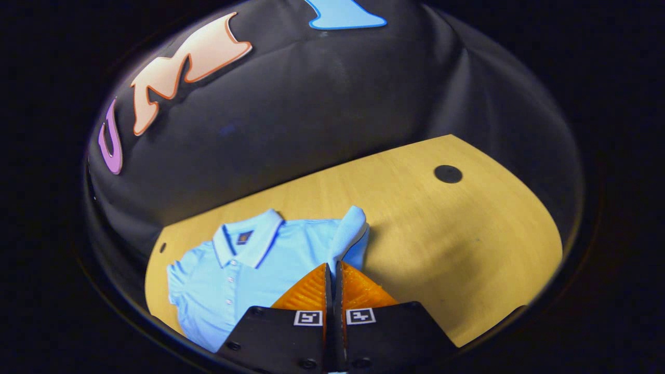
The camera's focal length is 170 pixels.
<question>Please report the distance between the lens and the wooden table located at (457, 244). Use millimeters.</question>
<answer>160</answer>
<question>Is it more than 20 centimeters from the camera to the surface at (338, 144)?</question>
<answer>Yes</answer>
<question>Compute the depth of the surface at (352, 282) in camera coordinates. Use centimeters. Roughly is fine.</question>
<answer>10</answer>
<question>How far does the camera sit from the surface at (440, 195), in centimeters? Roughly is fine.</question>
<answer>23</answer>
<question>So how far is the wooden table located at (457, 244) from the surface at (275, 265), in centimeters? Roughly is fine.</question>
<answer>25</answer>
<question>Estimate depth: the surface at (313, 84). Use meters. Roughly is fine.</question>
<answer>0.23</answer>
